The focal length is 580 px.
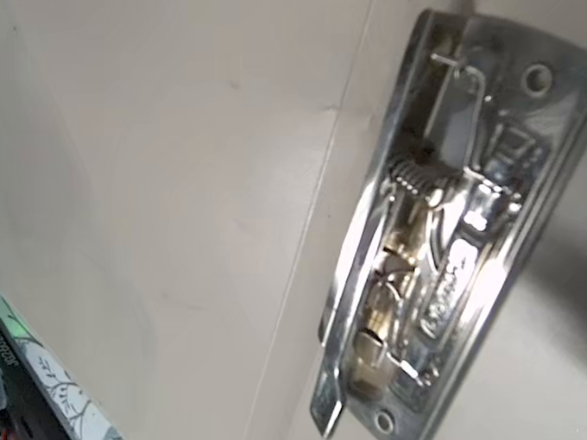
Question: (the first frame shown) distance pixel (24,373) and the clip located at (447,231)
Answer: Around 29.4 centimeters

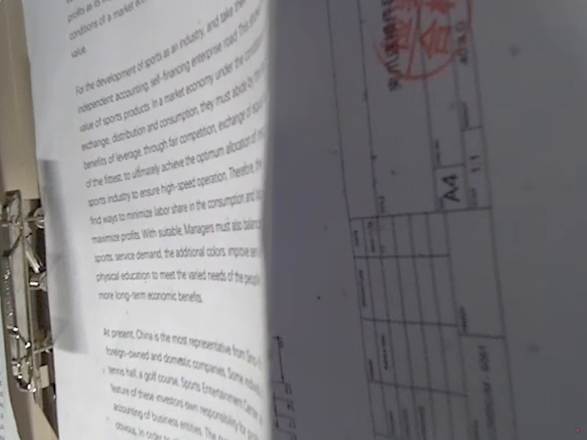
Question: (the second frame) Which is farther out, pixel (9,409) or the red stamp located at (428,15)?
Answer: Pixel (9,409)

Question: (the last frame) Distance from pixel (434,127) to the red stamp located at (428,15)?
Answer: Around 2.1 centimeters

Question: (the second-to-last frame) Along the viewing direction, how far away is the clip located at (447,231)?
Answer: Around 13.3 centimeters

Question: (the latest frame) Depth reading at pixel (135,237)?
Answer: Around 19.4 centimeters

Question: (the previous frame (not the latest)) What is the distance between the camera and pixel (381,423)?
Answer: Around 16.0 centimeters

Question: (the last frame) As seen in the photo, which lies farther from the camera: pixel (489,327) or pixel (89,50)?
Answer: Pixel (89,50)

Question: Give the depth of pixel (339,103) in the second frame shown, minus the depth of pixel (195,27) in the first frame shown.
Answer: -3.9 centimeters

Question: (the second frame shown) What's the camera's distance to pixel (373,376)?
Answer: Around 13.8 centimeters

